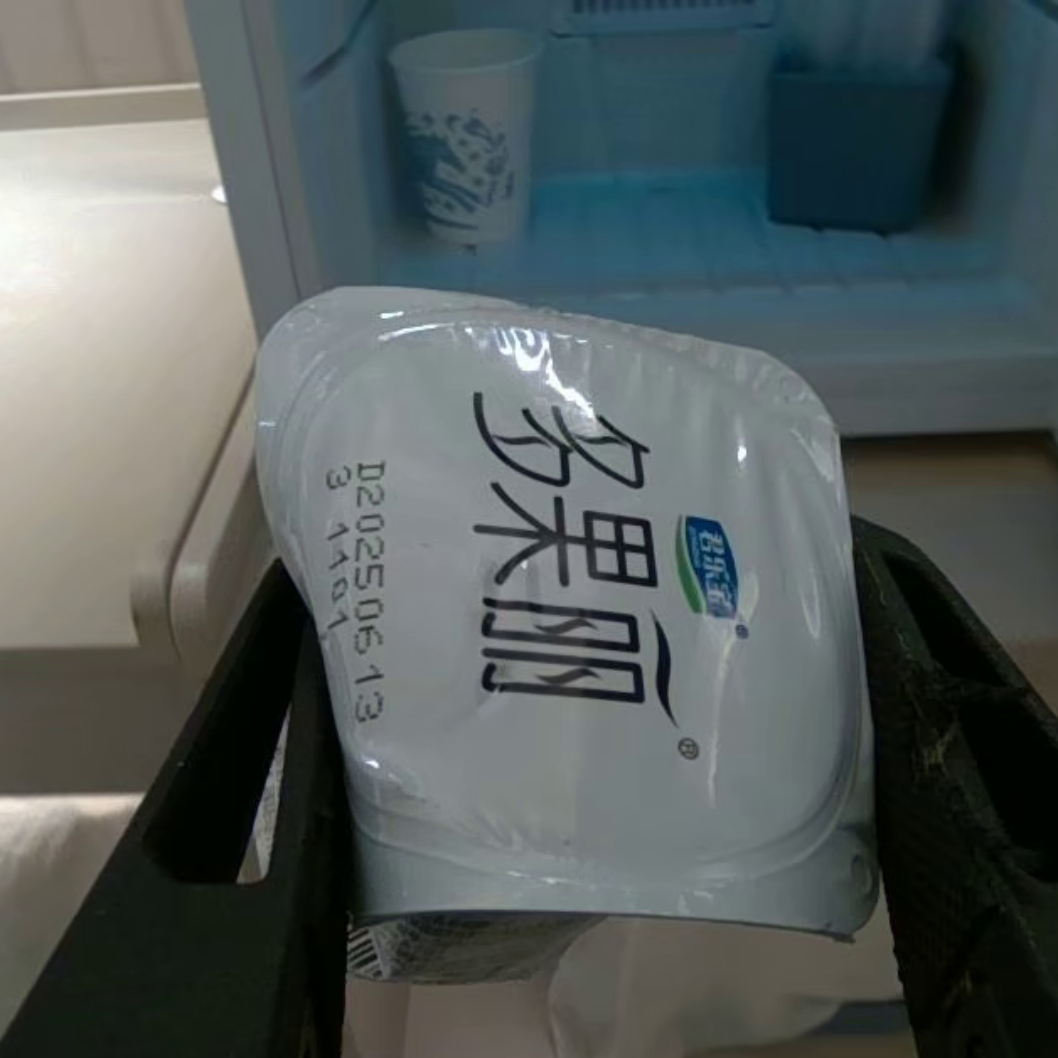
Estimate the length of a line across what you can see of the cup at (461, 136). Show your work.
Physical size ≈ 6.1 cm
Opposite edges: (406, 136), (531, 136)
Size in pixels = 531 − 406 = 125 px
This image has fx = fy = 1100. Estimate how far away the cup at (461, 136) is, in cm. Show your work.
Depth = focal length × physical size / size in pixels = 1100 × 6.1 / 125 = 53.7 cm
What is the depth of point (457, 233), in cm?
56.0
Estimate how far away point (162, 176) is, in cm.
84.0
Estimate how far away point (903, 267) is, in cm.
52.1
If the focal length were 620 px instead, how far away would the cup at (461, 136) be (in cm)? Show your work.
Depth = focal length × physical size / size in pixels = 620 × 6.1 / 125 = 30.3 cm
